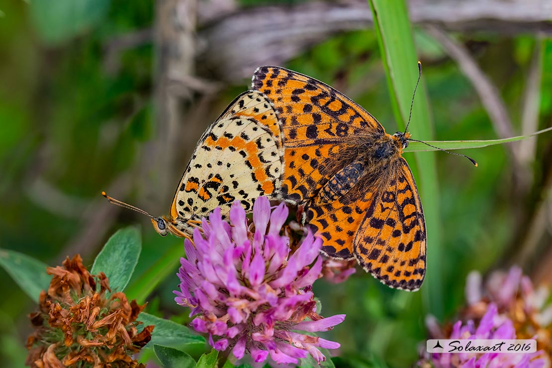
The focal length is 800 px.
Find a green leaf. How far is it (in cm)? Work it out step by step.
Position in the image: (169, 331)
Edge pixels: (138, 320), (204, 343)
Apparent size = √((204 − 138)² + (343 − 320)²) = 70 px
Actual size ≈ 1.0 cm
Depth = focal length × actual size / apparent size = 800 × 1.0 / 70 = 11.4 cm
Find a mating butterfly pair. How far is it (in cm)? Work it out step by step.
Position in the image: (310, 174)
Edge pixels: (208, 130), (424, 223)
Apparent size = √((424 − 208)² + (223 − 130)²) = 235 px
Actual size ≈ 3.7 cm
Depth = focal length × actual size / apparent size = 800 × 3.7 / 235 = 12.6 cm
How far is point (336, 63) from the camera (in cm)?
18.2
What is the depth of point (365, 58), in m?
0.184
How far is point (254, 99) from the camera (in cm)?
12.4
